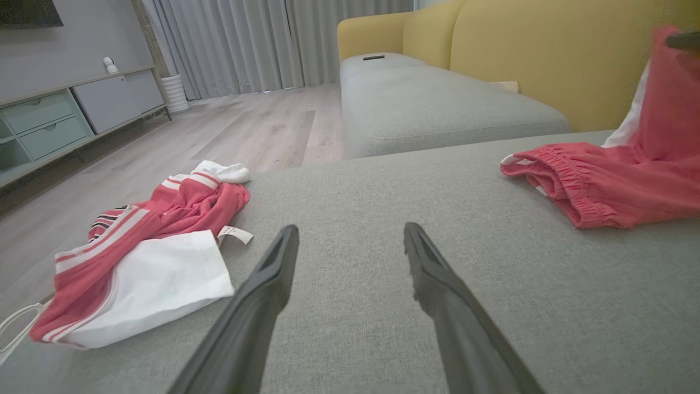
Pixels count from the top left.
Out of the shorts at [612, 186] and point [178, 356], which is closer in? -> Point [178, 356].
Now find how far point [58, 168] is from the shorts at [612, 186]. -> 281 cm.
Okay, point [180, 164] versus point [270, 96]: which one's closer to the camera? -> Point [180, 164].
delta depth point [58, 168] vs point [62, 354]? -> 159 cm.
